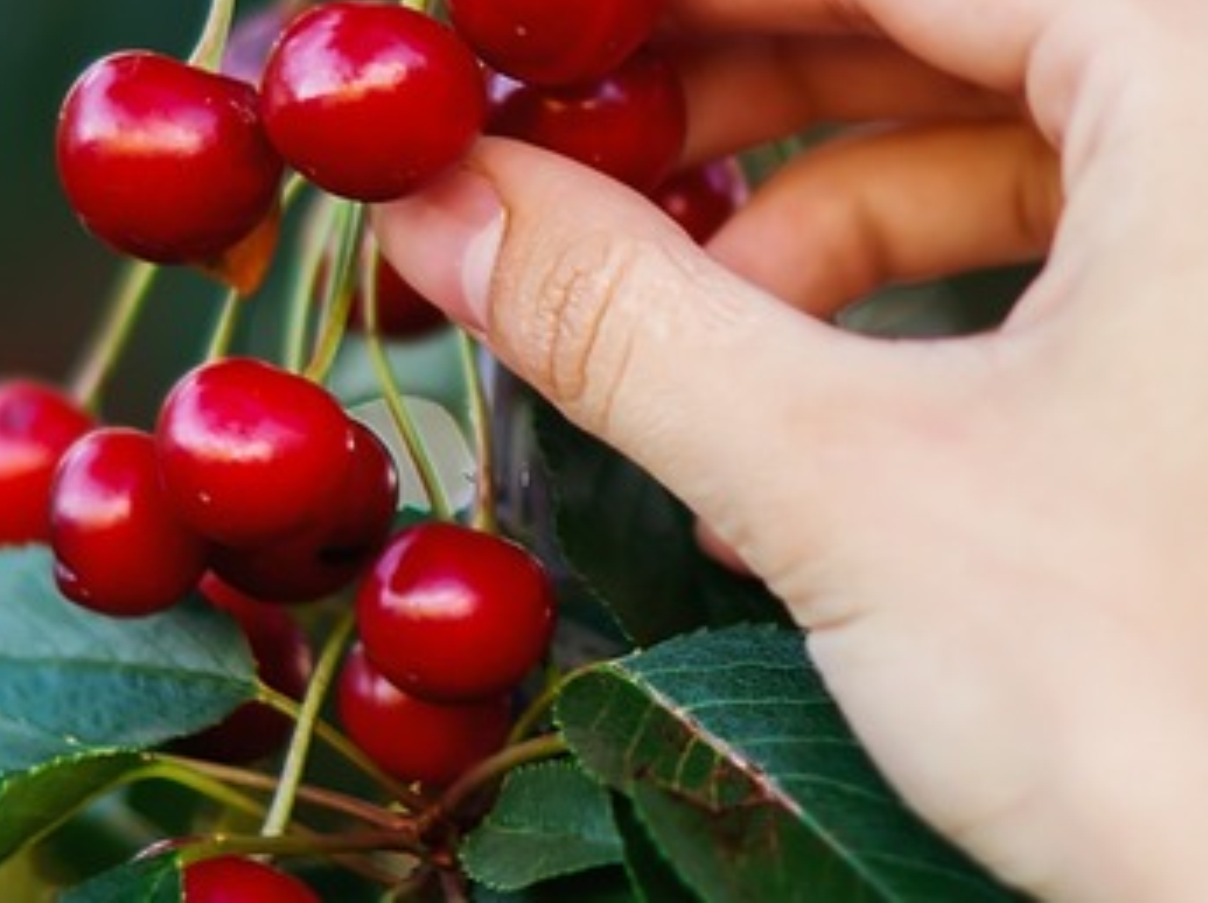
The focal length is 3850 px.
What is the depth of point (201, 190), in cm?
33.1
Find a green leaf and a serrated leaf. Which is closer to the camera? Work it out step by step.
Green leaf: at (36, 656), depth ≈ 36.4 cm
Serrated leaf: at (544, 827), depth ≈ 32.7 cm
Compare the depths: 32.7 < 36.4
Closer to the camera: serrated leaf
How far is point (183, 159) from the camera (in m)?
0.33
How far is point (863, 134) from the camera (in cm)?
39.3
